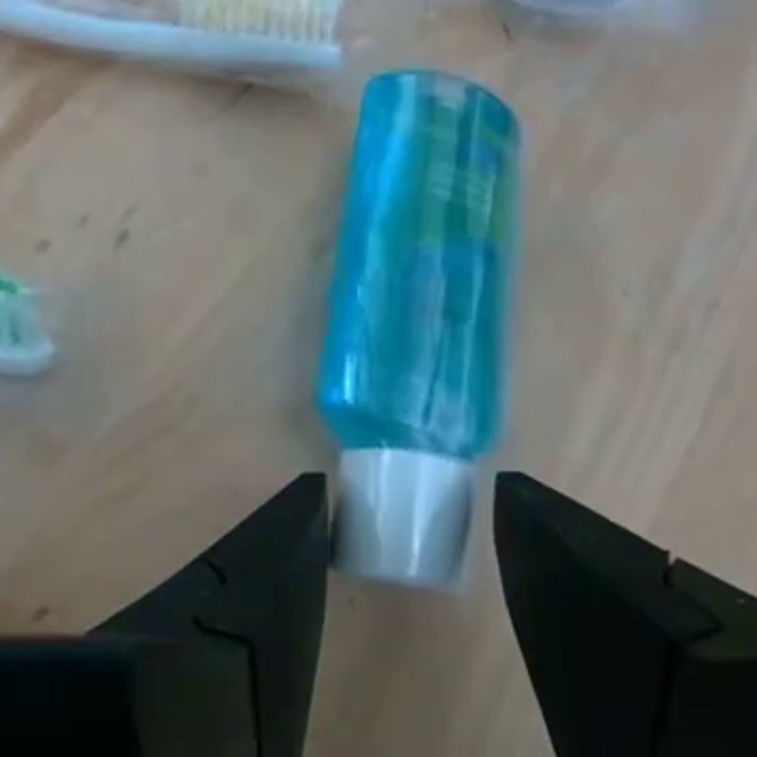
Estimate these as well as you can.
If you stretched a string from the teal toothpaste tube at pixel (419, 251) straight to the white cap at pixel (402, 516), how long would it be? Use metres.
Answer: It comes to 0.041 metres.
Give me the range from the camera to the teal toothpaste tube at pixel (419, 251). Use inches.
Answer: It's 4.1 inches away.
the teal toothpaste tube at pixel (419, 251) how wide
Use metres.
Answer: The teal toothpaste tube at pixel (419, 251): about 0.028 metres.
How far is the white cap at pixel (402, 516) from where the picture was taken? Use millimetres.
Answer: Estimated at 102 millimetres.
